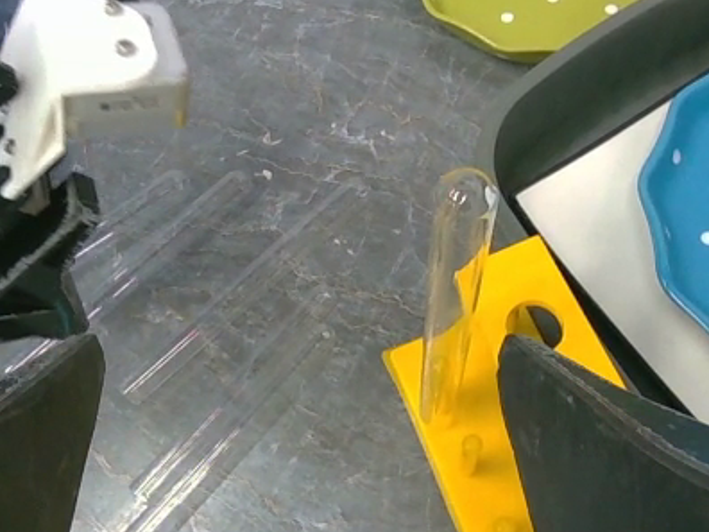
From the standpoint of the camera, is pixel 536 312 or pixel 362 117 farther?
pixel 362 117

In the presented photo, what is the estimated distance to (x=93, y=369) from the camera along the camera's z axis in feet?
0.466

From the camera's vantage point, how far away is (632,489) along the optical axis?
0.303 feet

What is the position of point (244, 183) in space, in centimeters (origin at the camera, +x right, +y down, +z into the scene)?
(-6.7, -5.0, 42.5)

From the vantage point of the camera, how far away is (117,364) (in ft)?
1.282

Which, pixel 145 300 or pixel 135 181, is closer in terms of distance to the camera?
pixel 145 300

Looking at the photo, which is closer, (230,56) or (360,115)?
(360,115)

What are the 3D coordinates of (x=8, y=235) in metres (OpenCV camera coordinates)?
(-0.129, -0.011, 0.252)

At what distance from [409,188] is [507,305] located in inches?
5.63

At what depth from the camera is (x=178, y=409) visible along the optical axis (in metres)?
0.376

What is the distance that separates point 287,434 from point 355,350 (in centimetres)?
5.7

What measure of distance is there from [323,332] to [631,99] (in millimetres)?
208

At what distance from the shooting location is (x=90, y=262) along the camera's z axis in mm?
418

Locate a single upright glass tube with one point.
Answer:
(450, 294)

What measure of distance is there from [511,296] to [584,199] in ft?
0.317

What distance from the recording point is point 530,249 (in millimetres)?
290

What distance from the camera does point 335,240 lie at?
40.2cm

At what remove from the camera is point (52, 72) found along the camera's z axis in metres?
0.208
